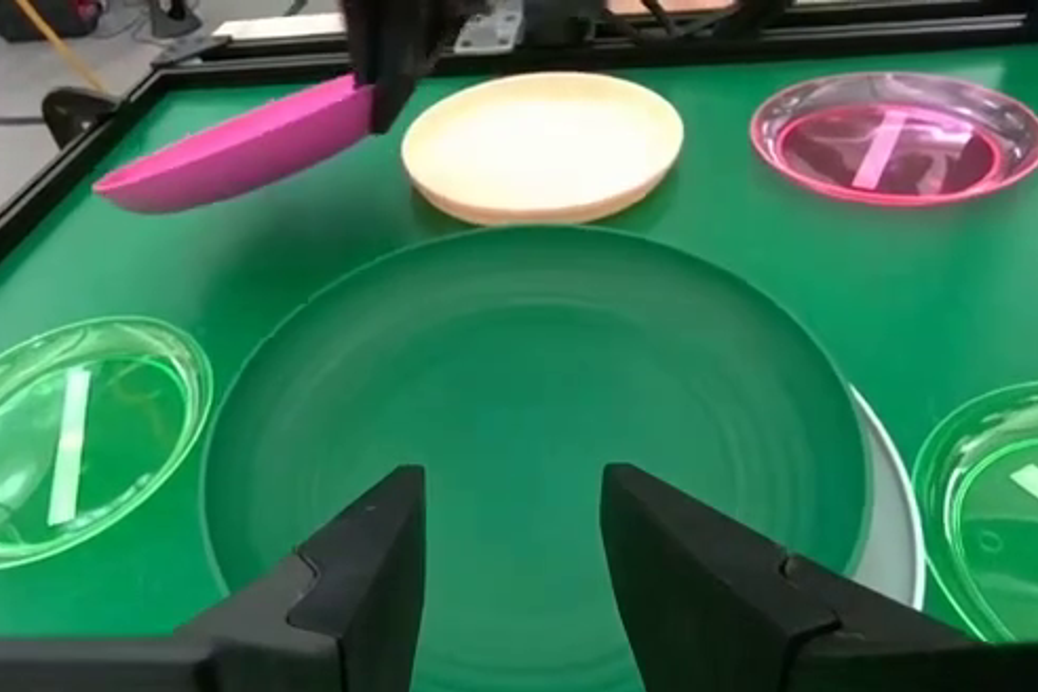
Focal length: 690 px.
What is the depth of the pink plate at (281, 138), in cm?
37.8
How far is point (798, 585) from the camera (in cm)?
6.7
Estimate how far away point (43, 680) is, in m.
0.04
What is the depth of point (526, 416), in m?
0.30
